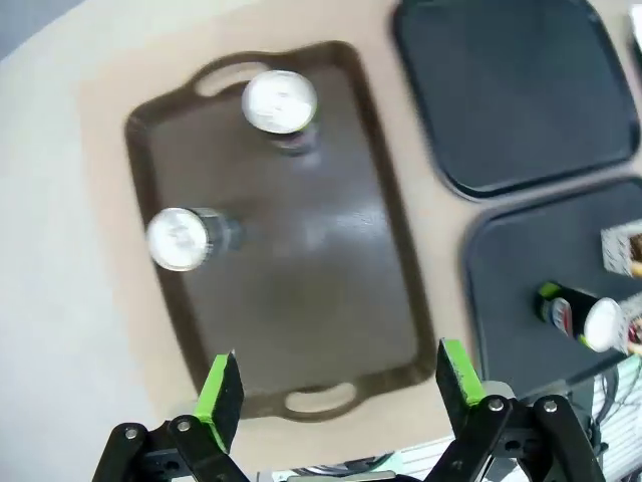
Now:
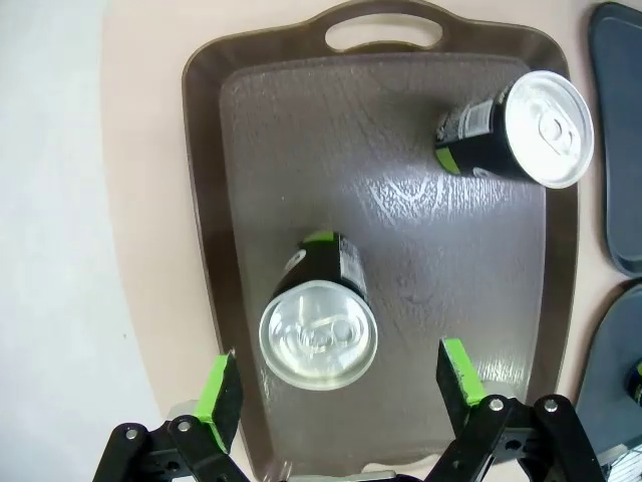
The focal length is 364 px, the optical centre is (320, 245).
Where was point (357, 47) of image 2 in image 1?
[221, 91]
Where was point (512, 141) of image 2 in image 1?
[255, 117]
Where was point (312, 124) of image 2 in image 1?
[201, 146]
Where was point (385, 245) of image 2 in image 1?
[257, 213]
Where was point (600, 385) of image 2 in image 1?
[498, 312]
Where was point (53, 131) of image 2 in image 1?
[53, 178]
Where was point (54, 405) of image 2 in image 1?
[63, 386]
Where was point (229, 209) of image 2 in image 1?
[160, 208]
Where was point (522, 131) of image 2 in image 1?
[260, 110]
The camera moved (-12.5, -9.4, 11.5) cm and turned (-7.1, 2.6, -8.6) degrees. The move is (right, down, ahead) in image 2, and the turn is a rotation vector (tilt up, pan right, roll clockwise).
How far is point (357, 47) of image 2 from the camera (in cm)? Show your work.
In image 1: (221, 91)
Lens distortion: too large to triangulate
Depth: about 23.5 cm
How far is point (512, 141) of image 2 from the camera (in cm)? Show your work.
In image 1: (255, 117)
Lens distortion: too large to triangulate
Depth: about 13.5 cm
